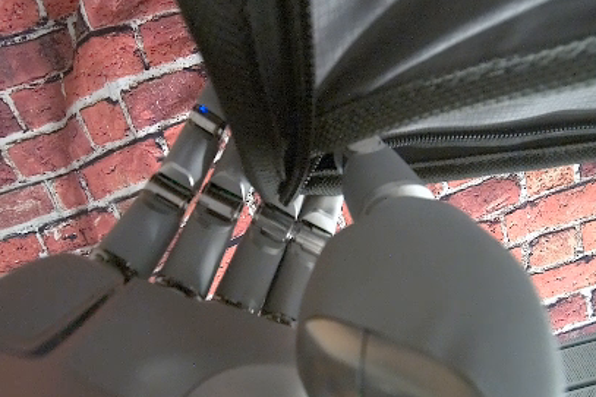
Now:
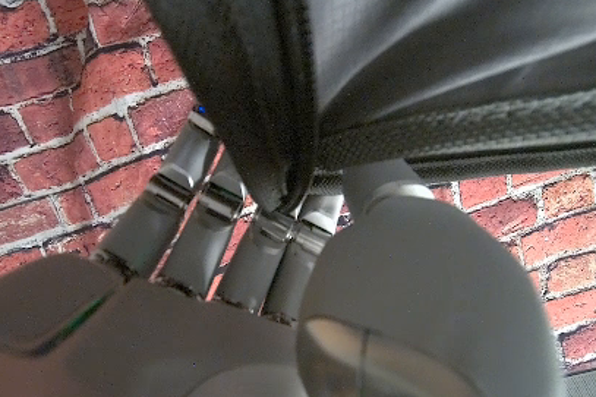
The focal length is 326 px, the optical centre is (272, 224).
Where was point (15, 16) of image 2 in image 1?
[4, 0]
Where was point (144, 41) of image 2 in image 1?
[135, 24]
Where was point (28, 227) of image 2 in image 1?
[24, 213]
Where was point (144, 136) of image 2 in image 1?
[138, 120]
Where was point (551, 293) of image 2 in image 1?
[533, 268]
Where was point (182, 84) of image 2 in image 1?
[174, 67]
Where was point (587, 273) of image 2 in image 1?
[567, 248]
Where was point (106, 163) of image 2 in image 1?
[100, 147]
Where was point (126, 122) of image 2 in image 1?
[120, 106]
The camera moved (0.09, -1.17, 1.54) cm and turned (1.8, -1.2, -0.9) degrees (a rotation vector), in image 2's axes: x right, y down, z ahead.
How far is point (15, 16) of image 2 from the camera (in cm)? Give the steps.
In image 1: (4, 0)
Lens distortion: small, but non-square pixels can throw off triangulation
Depth ≈ 50.7 cm
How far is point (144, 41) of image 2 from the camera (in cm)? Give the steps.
In image 1: (135, 24)
Lens distortion: small, but non-square pixels can throw off triangulation
Depth ≈ 47.1 cm
